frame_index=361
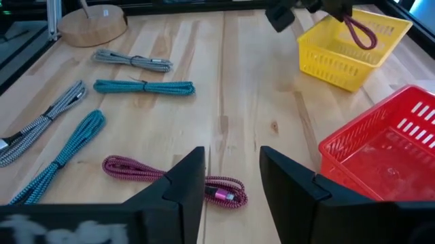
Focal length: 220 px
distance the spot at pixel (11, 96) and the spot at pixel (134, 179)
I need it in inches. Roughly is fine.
Roughly 12 inches

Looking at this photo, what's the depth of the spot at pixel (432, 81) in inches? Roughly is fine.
Roughly 13 inches

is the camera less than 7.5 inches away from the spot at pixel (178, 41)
No

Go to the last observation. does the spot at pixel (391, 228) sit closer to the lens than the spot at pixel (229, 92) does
Yes

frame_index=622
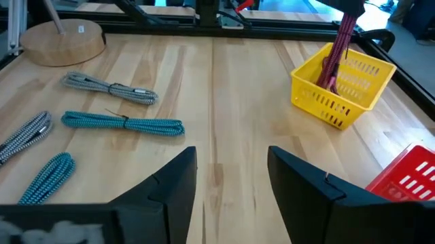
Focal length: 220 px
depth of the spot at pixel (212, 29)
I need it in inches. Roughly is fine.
Roughly 20 inches

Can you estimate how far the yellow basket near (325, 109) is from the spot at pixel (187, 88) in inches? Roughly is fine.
Roughly 8 inches

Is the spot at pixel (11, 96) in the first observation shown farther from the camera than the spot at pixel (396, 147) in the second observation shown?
Yes

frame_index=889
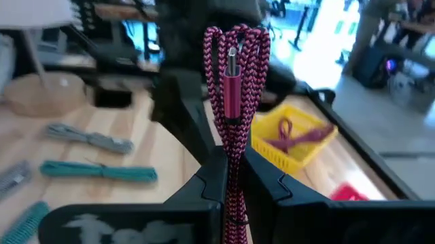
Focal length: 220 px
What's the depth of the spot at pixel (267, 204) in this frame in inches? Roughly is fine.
Roughly 3 inches

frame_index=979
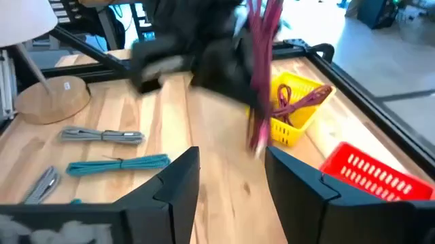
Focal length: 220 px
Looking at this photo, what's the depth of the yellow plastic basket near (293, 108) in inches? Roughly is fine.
Roughly 15 inches

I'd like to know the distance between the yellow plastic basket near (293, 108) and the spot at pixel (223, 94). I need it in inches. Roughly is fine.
Roughly 9 inches

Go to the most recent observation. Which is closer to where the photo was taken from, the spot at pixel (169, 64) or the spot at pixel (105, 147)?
The spot at pixel (169, 64)

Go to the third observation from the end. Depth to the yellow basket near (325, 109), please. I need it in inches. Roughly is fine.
Roughly 12 inches

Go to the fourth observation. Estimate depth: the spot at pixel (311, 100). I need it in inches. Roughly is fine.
Roughly 15 inches

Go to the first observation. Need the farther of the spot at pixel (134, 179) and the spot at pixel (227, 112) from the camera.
The spot at pixel (227, 112)

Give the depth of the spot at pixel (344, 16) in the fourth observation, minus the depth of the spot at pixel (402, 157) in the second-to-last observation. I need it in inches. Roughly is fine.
52 inches

